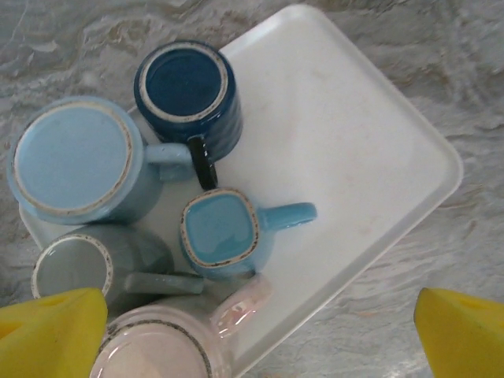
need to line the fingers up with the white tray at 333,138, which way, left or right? Right
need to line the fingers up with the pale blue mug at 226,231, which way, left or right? Left
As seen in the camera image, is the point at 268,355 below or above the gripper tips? Below
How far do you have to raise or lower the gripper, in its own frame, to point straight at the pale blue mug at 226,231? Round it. Down by 4 centimetres
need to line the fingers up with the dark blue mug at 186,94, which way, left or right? Left
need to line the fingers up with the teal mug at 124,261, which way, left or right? Left
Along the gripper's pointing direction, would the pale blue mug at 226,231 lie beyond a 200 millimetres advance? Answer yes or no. No
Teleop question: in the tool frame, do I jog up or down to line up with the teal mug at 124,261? Down
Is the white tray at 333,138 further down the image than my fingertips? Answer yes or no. No
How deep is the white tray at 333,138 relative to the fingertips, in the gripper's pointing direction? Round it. 25 centimetres
